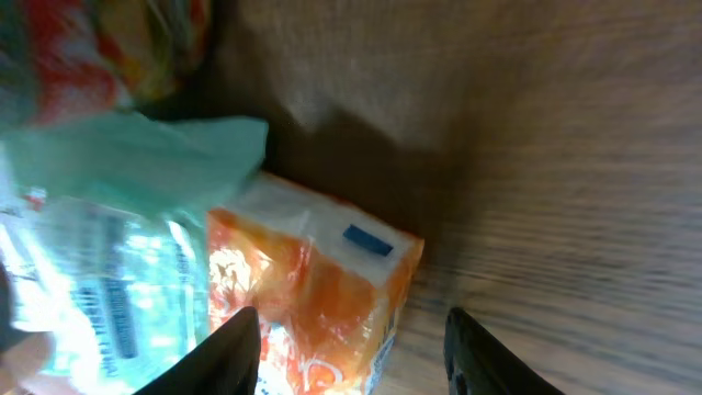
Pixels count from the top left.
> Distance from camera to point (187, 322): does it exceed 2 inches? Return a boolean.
true
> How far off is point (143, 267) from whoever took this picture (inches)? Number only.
3.8
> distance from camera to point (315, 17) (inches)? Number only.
3.1
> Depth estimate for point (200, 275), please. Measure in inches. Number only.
4.0
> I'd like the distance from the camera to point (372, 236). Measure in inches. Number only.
3.3
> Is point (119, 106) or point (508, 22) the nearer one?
point (508, 22)
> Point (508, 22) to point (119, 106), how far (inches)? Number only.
3.5
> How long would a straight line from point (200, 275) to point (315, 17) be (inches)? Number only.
2.9
